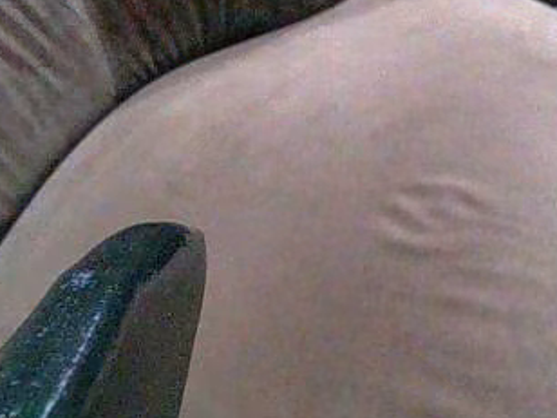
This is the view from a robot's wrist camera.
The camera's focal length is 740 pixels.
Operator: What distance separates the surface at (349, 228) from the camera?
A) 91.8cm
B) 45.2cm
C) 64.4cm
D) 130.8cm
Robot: B
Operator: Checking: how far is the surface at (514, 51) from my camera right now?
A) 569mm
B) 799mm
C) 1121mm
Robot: A
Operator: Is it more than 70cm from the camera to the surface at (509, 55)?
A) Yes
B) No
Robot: B
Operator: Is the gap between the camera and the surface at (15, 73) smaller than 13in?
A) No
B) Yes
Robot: A
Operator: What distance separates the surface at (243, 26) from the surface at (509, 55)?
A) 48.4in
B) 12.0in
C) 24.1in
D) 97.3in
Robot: B
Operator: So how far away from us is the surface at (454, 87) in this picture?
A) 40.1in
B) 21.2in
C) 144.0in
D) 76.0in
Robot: B
